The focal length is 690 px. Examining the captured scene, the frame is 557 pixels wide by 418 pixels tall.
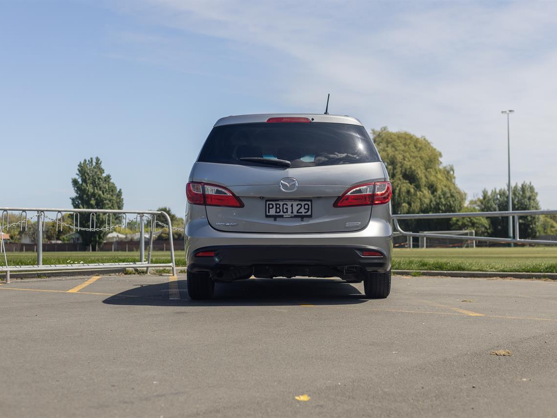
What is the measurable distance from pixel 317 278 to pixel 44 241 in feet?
16.2

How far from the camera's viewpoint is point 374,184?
7.21 meters

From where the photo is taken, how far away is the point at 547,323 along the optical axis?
622 cm

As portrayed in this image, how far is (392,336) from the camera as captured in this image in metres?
5.47

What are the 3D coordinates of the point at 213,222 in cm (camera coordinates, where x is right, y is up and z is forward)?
(-67, -14, 716)

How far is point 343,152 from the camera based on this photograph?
7.39 metres

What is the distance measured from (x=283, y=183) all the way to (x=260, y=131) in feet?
2.79

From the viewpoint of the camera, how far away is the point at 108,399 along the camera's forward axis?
3589 millimetres

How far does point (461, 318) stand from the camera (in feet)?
21.3

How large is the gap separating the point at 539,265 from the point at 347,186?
6646 millimetres

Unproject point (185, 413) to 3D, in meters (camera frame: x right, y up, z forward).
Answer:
(-0.45, -0.99, 3.35)

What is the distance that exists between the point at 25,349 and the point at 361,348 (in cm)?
240

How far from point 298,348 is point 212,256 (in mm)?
2338

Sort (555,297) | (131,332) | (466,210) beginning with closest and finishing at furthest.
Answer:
1. (131,332)
2. (555,297)
3. (466,210)

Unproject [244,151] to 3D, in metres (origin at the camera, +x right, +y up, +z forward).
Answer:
(-0.37, 0.62, 7.44)

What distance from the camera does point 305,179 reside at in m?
7.10

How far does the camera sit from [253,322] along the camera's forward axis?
6.18m

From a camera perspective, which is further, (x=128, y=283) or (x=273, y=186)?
(x=128, y=283)

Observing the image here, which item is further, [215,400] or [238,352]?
[238,352]

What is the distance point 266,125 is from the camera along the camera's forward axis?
7.66 m

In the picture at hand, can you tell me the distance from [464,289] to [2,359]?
22.1 feet

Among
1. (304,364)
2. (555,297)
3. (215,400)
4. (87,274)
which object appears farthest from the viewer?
(87,274)

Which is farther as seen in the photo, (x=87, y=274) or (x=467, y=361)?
(x=87, y=274)
